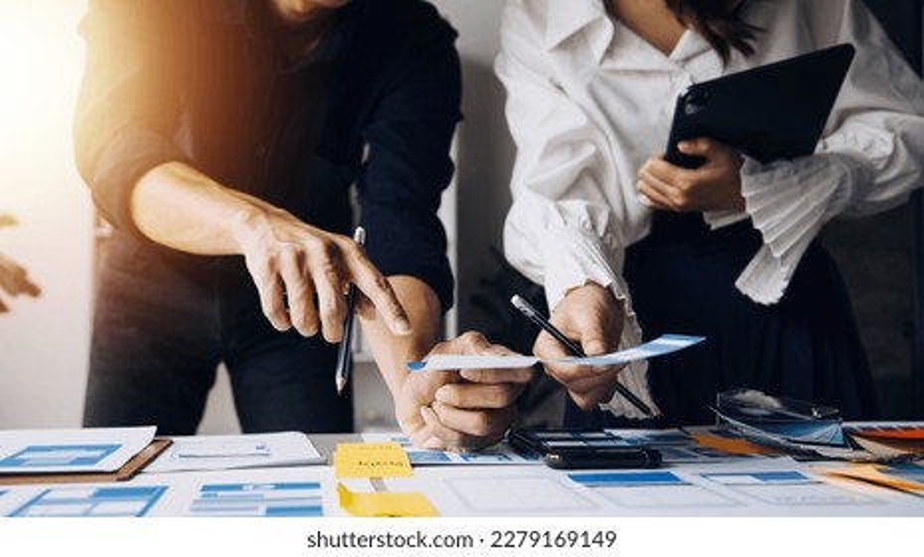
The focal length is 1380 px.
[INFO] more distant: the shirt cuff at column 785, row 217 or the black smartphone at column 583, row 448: The shirt cuff.
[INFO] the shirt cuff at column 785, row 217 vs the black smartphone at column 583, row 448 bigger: The shirt cuff.
